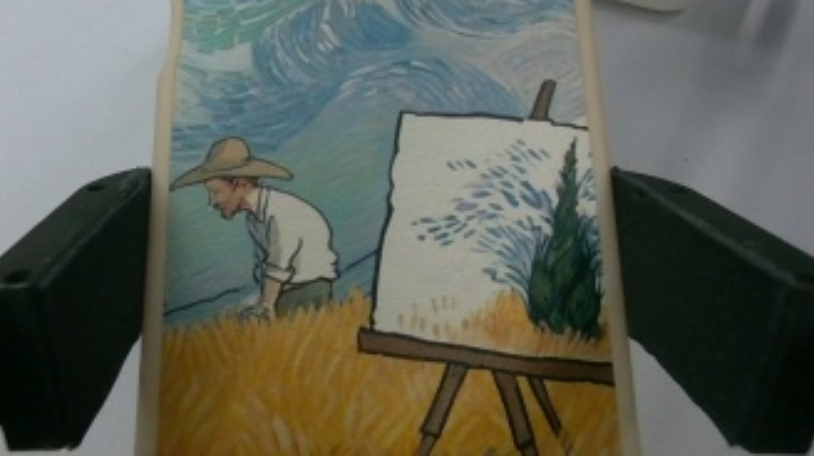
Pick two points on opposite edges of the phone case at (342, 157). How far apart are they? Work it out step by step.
True size: about 7.1 cm
Edges: (157, 157), (604, 157)
Size in pixels = 604 - 157 = 447 px
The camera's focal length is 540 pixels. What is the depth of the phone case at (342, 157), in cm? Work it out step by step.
Distance = focal length * true size / size in pixels = 540 * 7.1 / 447 = 8.6 cm
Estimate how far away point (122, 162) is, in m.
0.242
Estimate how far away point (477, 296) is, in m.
0.079
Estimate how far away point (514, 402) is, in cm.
7.6
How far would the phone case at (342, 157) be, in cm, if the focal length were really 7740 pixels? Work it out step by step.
Distance = focal length * true size / size in pixels = 7740 * 7.1 / 447 = 122.9 cm
